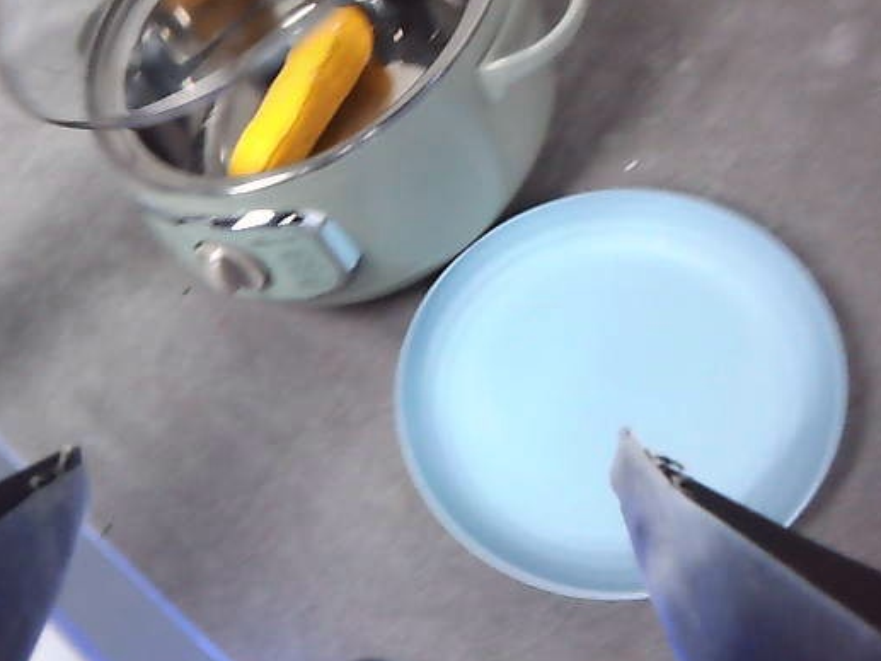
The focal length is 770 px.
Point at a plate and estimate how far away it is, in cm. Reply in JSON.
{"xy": [646, 312], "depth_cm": 38.7}
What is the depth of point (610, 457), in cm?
36.4
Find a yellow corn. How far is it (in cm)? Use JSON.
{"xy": [324, 65], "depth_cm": 43.6}
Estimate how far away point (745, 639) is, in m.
0.096
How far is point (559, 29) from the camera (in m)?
0.333
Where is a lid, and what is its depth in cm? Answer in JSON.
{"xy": [132, 16], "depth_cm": 44.4}
